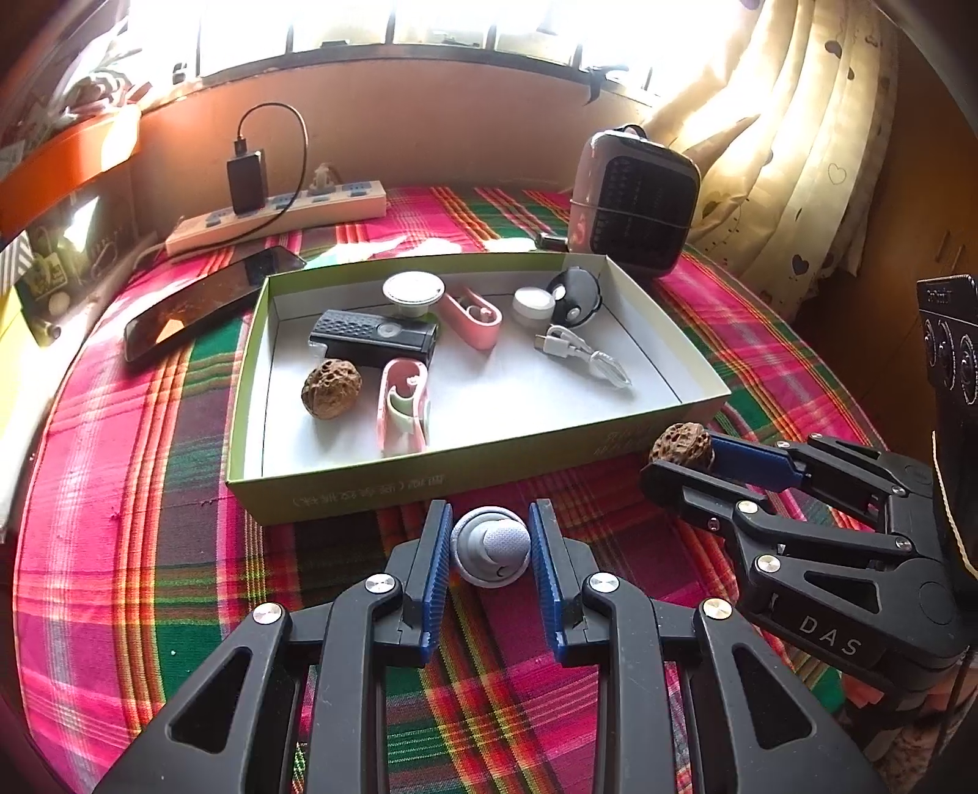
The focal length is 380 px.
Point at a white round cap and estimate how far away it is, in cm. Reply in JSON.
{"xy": [531, 302], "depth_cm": 22.7}
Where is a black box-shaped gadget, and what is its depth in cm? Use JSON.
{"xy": [368, 340], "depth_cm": 17.9}
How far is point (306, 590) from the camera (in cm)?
12.1
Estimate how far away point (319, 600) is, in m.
0.120
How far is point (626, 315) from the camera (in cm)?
25.0
